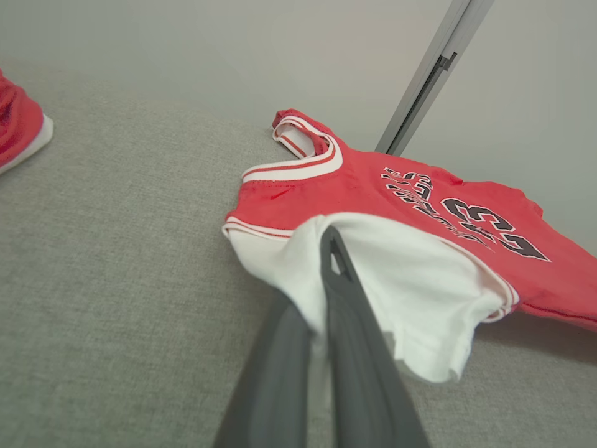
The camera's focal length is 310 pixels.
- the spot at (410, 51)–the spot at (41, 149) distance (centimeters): 57.5
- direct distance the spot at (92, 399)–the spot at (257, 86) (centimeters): 58.7
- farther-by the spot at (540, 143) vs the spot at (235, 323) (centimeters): 48.1
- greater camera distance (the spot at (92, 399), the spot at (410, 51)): spot at (410, 51)
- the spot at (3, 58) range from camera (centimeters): 31.1
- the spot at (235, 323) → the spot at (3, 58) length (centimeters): 37.8
